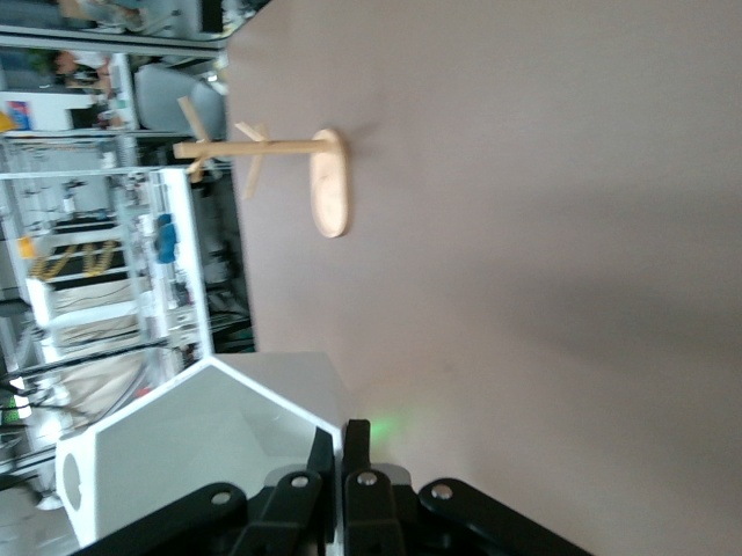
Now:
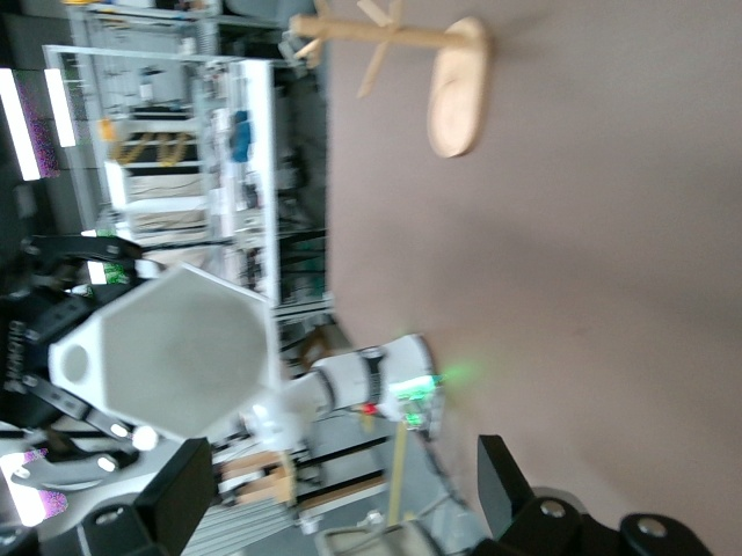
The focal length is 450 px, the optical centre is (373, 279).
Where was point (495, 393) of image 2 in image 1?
[404, 438]
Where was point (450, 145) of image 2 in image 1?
[332, 227]
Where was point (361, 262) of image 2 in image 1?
[283, 340]
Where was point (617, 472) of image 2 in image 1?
[497, 483]
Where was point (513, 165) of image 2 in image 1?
[378, 238]
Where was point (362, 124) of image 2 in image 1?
[266, 217]
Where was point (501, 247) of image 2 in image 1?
[383, 307]
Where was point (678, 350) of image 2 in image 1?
[509, 367]
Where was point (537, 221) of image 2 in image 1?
[402, 281]
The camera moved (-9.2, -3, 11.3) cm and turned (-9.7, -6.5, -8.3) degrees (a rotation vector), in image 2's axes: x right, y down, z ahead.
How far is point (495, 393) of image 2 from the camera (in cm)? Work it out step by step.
In image 1: (404, 438)
Lens distortion: small
With the camera's turn undone = (404, 438) rotated by (9.7, 6.5, 8.3) degrees = (436, 364)
Shift in x = 436 - 495 = -59 px
Pixels from centre = 436 - 373 = 63 px
Depth = (focal length * move right - pixels from centre * move ahead) / shift = (450 * (-9.2) - 63 * 11.3) / (-59) = (-4140 - 711.9) / (-59) = -4851.9 / (-59) = 82.2 cm
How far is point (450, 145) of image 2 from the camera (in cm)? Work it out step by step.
In image 1: (332, 227)
Lens distortion: small
With the camera's turn undone = (332, 227) rotated by (9.7, 6.5, 8.3) degrees = (396, 146)
Shift in x = 396 - 450 = -54 px
Pixels from centre = 396 - 373 = 23 px
Depth = (focal length * move right - pixels from centre * move ahead) / shift = (450 * (-9.2) - 23 * 11.3) / (-54) = (-4140 - 259.9) / (-54) = -4399.9 / (-54) = 81.5 cm
